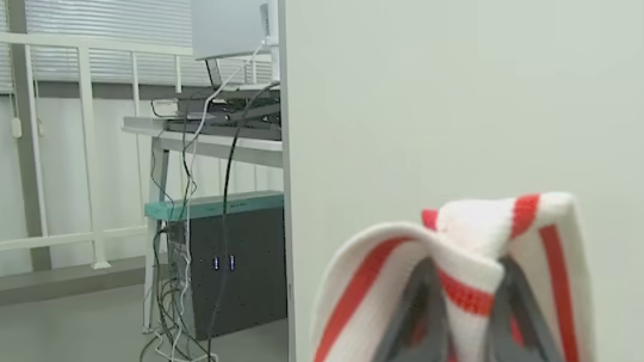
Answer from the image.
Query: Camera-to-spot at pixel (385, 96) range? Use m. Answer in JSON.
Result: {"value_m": 0.91}
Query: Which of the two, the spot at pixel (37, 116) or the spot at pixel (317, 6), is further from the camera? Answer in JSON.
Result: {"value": "spot at pixel (37, 116)"}
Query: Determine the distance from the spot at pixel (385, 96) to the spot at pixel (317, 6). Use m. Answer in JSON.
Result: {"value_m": 0.23}
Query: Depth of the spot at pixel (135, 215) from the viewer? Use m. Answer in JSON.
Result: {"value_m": 3.18}
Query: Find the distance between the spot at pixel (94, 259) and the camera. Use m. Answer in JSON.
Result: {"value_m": 3.31}
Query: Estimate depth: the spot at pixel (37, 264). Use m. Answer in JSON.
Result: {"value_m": 3.22}
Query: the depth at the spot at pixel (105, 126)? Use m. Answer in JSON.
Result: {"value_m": 3.24}
